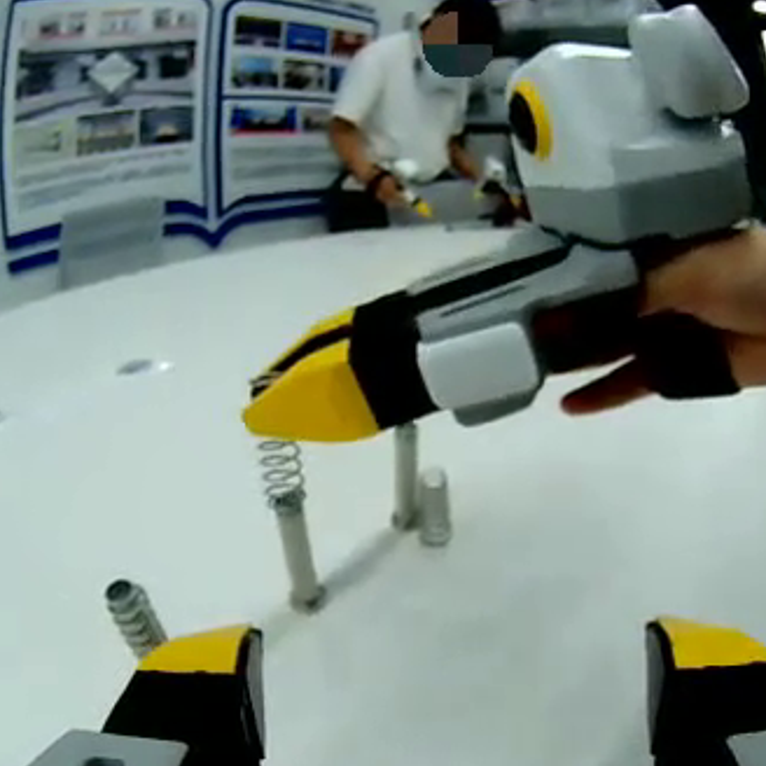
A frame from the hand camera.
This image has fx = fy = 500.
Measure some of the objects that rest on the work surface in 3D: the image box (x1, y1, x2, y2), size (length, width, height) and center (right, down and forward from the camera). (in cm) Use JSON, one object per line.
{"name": "grey metal cylinder", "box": [271, 493, 325, 612], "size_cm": [1.3, 1.0, 5.7], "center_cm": [-3.6, 7.3, 19.6]}

